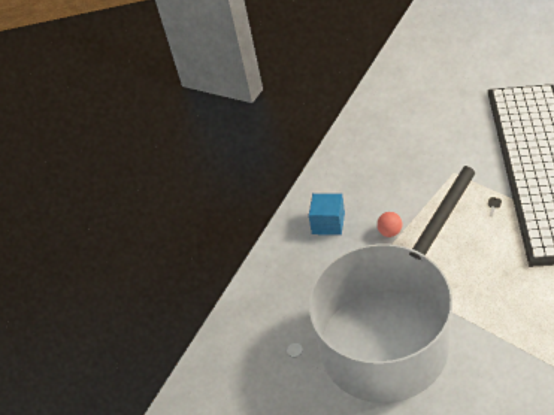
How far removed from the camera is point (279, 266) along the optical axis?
4.122 ft

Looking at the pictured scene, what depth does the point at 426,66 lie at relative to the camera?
5.081 feet

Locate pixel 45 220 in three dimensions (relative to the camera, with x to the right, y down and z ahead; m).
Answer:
(-0.730, 0.040, 2.506)

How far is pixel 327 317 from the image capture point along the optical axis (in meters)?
1.154

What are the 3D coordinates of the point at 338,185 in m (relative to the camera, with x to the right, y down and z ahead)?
(0.112, -0.039, 1.359)

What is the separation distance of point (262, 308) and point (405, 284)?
230mm

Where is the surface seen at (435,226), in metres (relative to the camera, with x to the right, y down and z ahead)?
(0.235, 0.028, 1.104)

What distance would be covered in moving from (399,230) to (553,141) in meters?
0.349

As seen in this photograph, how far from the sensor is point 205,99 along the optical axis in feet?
9.198

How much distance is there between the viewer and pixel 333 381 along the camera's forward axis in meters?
1.095

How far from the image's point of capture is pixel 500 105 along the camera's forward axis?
1411 mm

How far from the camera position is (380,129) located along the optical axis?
4.731 feet

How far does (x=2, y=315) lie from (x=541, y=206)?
163.7 cm

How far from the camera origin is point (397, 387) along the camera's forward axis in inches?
40.48

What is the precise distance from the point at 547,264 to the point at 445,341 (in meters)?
0.259

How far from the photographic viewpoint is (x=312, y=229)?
1.278 meters
